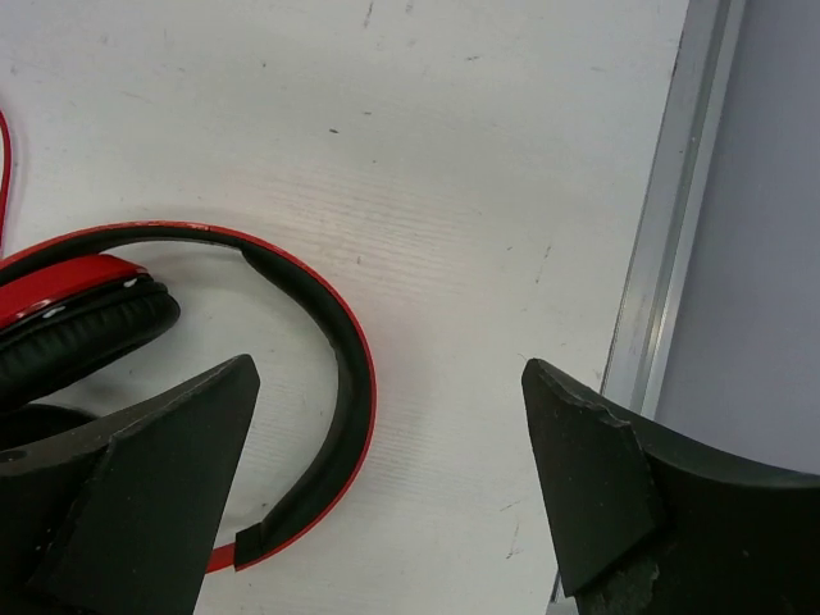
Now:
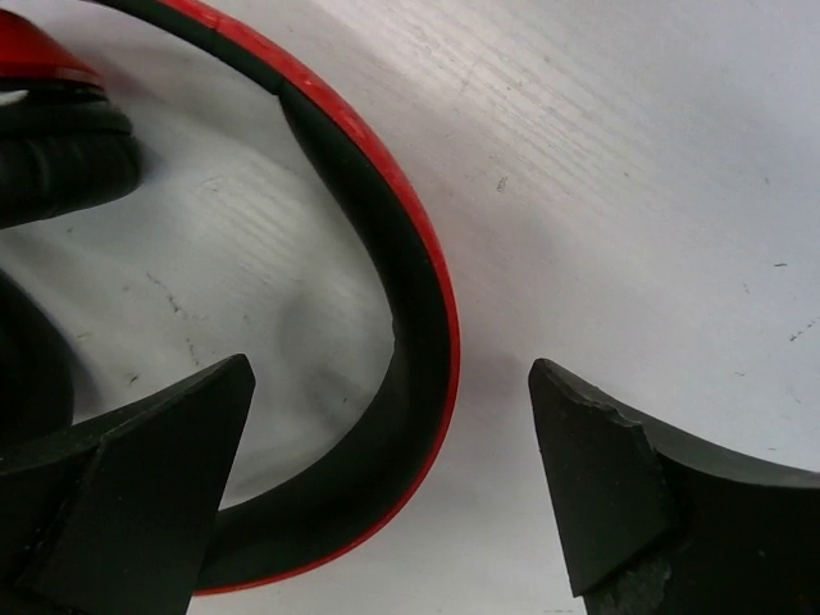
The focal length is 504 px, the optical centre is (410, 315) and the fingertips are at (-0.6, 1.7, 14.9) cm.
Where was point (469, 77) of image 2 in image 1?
[323, 218]
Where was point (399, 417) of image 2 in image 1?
[351, 397]
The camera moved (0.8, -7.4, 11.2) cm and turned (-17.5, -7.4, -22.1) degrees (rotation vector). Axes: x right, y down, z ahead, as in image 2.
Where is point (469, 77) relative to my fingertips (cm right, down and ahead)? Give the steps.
Match in image 1: (323, 218)
Lens distortion: too large to triangulate
Depth ≈ 13.4 cm
Right of the camera = (x − centre x) × depth / focal length = (469 − 410) × 13.4 / 504 = 1.6 cm
Down from the camera = (y − centre y) × depth / focal length = (77 − 315) × 13.4 / 504 = -6.3 cm
Offset = (right, down, depth) − fingertips = (1.6, -6.3, 13.4) − (-0.6, 1.7, 14.9) = (2.2, -8.0, -1.5) cm
Between the fingers? no
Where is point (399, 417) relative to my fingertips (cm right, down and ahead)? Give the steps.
Match in image 1: (351, 397)
Lens distortion: small
With the camera's turn undone = (351, 397) rotated by (17.5, 7.4, 22.1) degrees = (418, 230)
Disparity in y = 230 − 417 = -187 px
Pixels from centre = 230 − 315 = -85 px
Depth = (focal length × move down − pixels from centre × move ahead) / disparity = (504 × (-7.4) − (-85) × 11.2) / (-187) = (-3729.6 − (-952)) / (-187) = -2777.6 / (-187) = 14.9 cm
Right of the camera = (x − centre x) × depth / focal length = (399 − 410) × 14.9 / 504 = -0.3 cm
Down from the camera = (y − centre y) × depth / focal length = (417 − 315) × 14.9 / 504 = 3.0 cm
Offset = (right, down, depth) − fingertips = (-0.3, 3.0, 14.9) − (-0.6, 1.7, 14.9) = (0.3, 1.3, 0.0) cm
Between the fingers? yes
